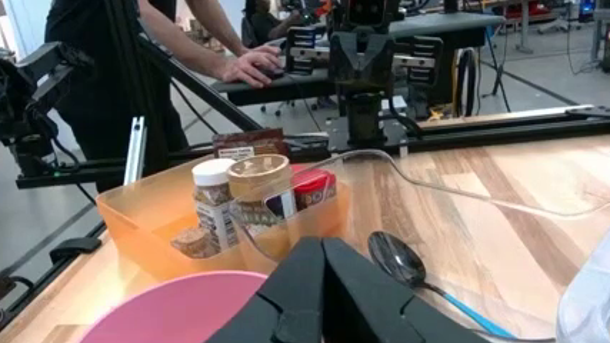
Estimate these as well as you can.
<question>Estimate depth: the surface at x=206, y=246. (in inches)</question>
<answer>Estimated at 17.1 inches.</answer>
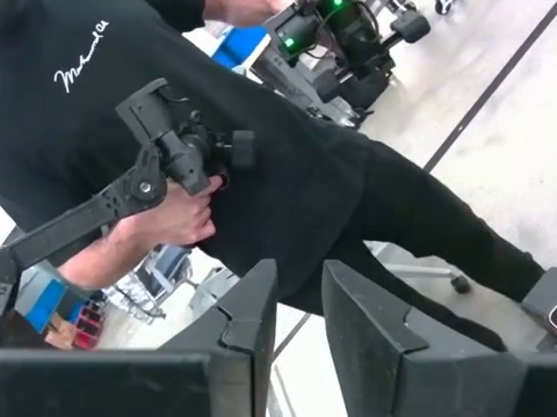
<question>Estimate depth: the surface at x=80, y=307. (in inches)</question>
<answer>Estimated at 183.0 inches.</answer>
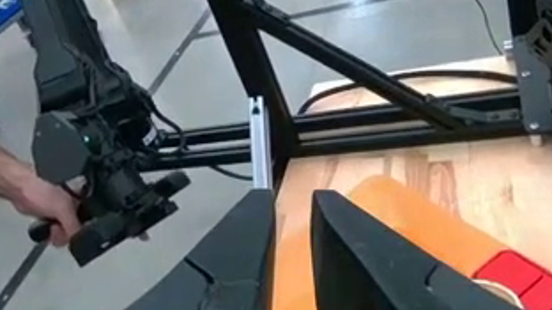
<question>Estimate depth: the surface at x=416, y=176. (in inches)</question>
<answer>Estimated at 27.4 inches.</answer>
